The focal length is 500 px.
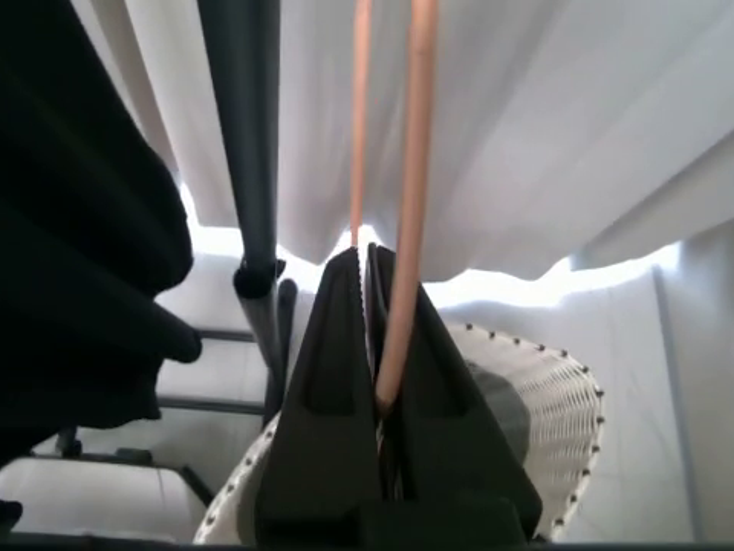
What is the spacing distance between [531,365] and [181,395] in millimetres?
650

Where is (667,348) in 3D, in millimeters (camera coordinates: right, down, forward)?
(692, 169, 1204)

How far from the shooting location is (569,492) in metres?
0.610

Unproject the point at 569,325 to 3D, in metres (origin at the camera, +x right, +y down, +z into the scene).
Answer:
(0.456, 0.113, 1.169)

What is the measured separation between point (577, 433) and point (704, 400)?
2.125 ft

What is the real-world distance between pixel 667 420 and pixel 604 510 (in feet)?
0.840

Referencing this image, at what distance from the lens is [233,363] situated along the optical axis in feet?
3.225

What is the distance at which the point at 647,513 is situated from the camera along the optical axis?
1.109m

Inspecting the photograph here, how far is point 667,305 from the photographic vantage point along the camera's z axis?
121.9cm

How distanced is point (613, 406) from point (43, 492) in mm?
1129

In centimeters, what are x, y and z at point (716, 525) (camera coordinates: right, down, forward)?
(72.0, 51.8, 107.8)

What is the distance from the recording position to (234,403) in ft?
3.164

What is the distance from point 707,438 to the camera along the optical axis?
110.7 centimetres

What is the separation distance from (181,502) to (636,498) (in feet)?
3.129

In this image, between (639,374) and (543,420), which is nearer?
(543,420)

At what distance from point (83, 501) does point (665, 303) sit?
126.3 centimetres

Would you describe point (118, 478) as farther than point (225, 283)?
No

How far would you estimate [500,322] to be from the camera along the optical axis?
115.1 cm

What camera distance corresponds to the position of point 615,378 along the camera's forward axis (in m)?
1.168

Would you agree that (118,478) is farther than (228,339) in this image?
No

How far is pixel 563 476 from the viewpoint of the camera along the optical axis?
0.639m
